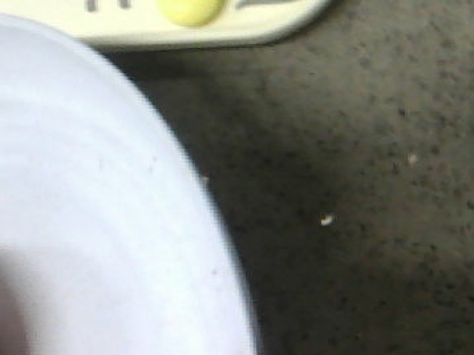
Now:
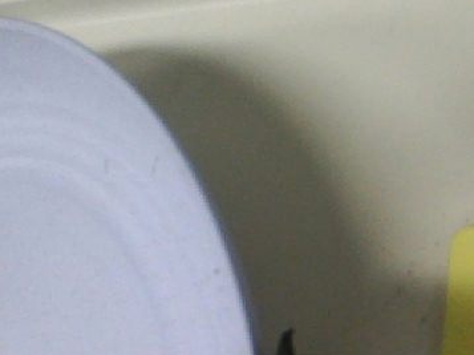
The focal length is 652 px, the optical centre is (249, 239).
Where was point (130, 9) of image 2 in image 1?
out of view
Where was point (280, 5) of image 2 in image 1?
out of view
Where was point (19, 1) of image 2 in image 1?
out of view
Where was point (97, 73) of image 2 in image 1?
moved
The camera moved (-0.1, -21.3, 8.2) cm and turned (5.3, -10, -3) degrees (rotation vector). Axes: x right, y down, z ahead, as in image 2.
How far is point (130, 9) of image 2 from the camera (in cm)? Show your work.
Same point in image 1: out of view, so can't triangulate
Depth ≈ 22.6 cm
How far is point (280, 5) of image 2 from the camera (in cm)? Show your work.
Same point in image 1: out of view, so can't triangulate
Depth ≈ 20.4 cm
